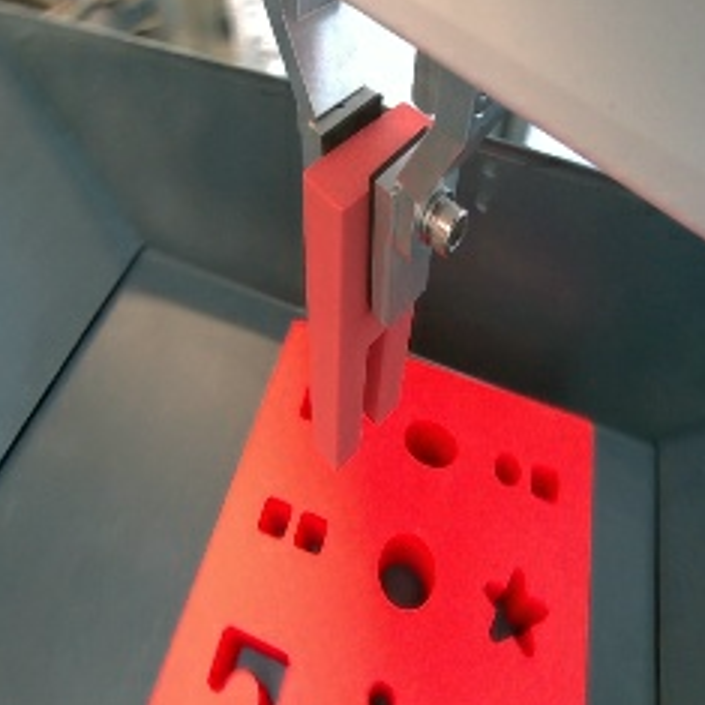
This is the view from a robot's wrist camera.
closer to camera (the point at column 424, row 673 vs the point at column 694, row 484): The point at column 424, row 673
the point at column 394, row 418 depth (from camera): 33 cm
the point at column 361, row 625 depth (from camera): 27 cm
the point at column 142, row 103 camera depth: 39 cm
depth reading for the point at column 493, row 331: 39 cm
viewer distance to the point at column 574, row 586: 28 cm
